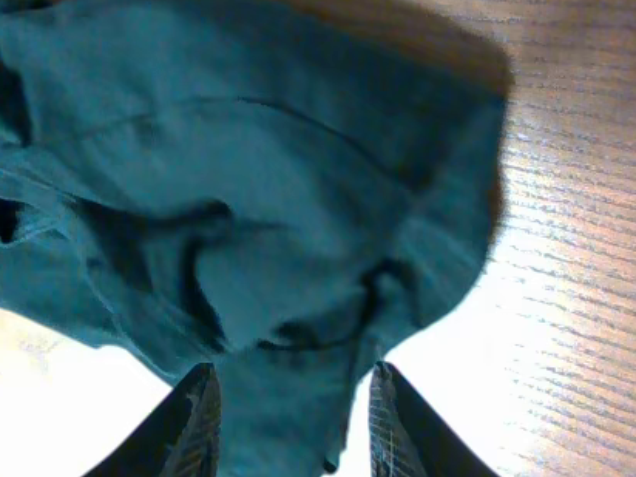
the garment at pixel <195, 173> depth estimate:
6 inches
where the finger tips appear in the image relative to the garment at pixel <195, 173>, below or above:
below
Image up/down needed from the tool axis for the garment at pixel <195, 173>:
up
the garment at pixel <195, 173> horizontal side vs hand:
left
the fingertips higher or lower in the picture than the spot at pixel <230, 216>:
lower
